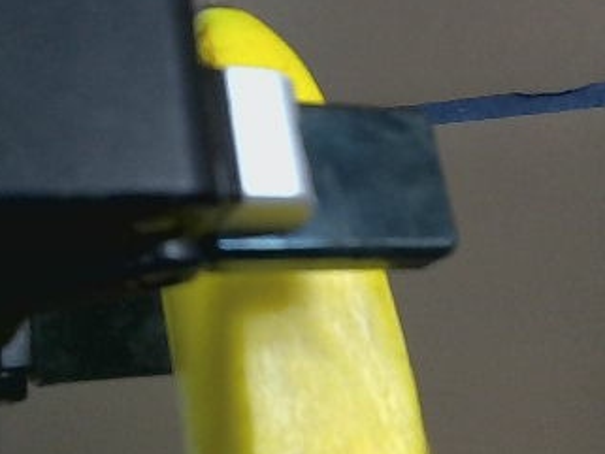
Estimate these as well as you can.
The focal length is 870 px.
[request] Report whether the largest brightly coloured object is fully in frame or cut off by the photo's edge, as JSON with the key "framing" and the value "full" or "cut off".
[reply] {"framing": "cut off"}
[request] For this image, determine the depth of the banana seen at (x=315, y=453). Give it in m. No need to be exact.
[reply] The banana seen at (x=315, y=453) appears at a camera distance of 0.12 meters.
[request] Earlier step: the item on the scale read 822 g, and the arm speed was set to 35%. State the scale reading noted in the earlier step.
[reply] 822 g
[request] Camera distance of the point at (x=440, y=174) (m)? No need to be exact.
[reply] The point at (x=440, y=174) sits 0.11 meters from the camera.
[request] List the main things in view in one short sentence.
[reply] A long yellow object that looks like a banana, a dark gripper with a shiny pale part, and a blue strip on a brown surface are in view.
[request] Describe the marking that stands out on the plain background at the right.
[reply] A dark blue strip runs across the plain brown background.
[request] Can you measure the banana seen at (x=315, y=453) to the point at (x=106, y=277) (m)? No need to be exact.
[reply] The banana seen at (x=315, y=453) and the point at (x=106, y=277) sit about 0.04 meters from each other.
[request] Distance of the point at (x=294, y=251) from the lens (m)? No need to be exact.
[reply] The point at (x=294, y=251) sits 0.10 meters from the camera.
